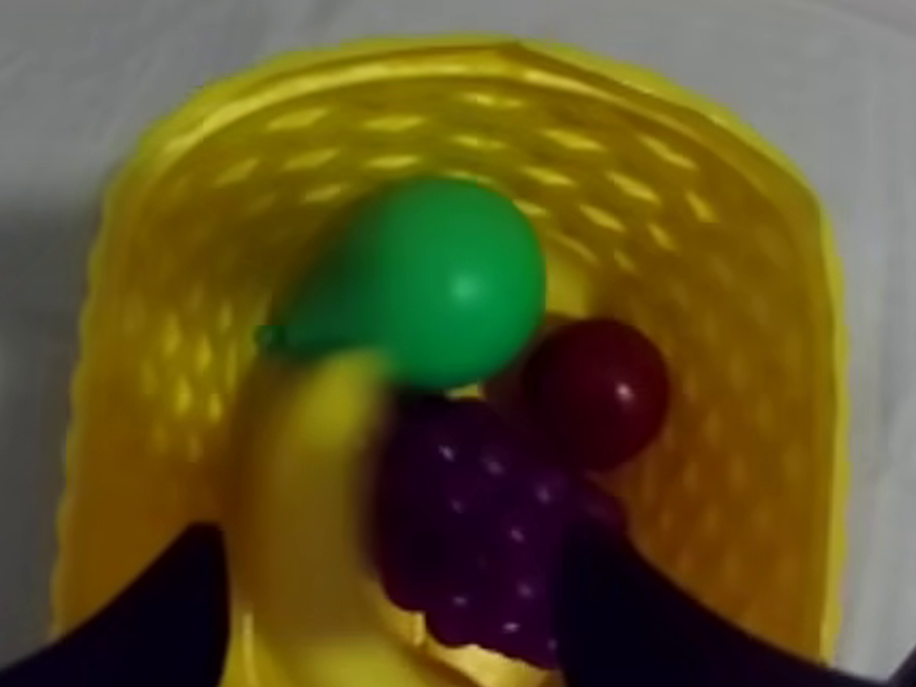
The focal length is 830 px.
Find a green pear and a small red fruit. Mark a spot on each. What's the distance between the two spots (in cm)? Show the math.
Green pear: pixel (444, 279), depth ≈ 25.6 cm
Small red fruit: pixel (593, 390), depth ≈ 26.8 cm
Gap across the image ≈ 6.2 cm
Depth gap = 26.8 - 25.6 = 1.2 cm
Total distance = √(gap across the image² + depth gap²) = √(6.2² + 1.2²) = 6.3 cm
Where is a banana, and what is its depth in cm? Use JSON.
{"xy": [304, 536], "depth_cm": 25.2}
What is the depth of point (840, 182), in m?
0.34
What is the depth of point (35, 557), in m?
0.30
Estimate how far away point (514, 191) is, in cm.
27.0
